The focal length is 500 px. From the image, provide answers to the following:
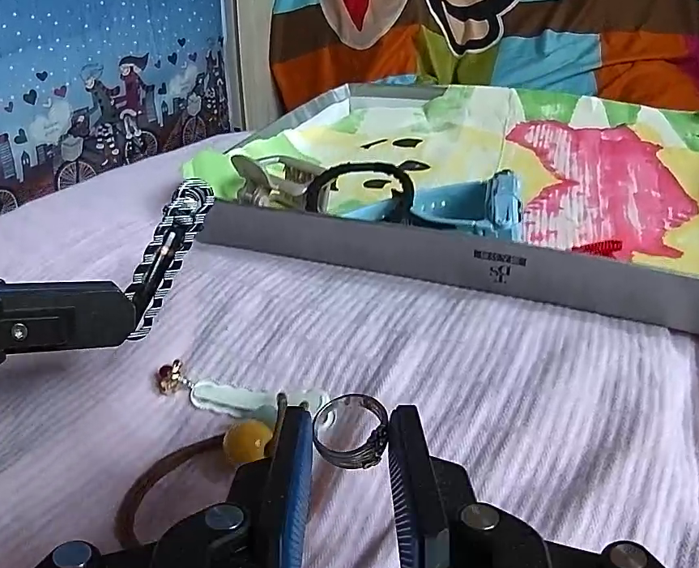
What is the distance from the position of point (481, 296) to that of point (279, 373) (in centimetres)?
9.6

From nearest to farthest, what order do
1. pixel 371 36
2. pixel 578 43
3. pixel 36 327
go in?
pixel 36 327 < pixel 578 43 < pixel 371 36

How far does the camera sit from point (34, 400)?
6.66 inches

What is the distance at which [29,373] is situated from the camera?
0.596 feet

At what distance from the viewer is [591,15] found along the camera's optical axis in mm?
1091

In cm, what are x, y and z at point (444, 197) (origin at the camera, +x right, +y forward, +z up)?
(5.1, 26.4, 4.7)

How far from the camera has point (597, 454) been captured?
0.458 feet

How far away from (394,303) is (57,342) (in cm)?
14.1

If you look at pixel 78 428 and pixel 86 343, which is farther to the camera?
pixel 78 428

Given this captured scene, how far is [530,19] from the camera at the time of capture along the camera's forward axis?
1.177 meters

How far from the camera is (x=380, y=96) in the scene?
0.448 metres

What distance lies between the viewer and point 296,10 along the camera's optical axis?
4.347 ft

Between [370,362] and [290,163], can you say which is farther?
[290,163]

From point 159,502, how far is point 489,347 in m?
0.134

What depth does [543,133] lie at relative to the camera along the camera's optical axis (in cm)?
37.6

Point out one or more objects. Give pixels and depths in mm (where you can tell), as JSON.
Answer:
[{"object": "red-stone earring", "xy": [169, 377], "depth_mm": 188}, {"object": "yellow bead", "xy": [246, 443], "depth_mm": 155}, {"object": "clip", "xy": [169, 248], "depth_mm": 158}, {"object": "silver ring", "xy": [349, 434]}]

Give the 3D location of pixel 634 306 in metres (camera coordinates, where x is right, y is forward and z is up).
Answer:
(0.128, 0.198, -0.010)

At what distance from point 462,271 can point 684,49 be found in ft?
4.334
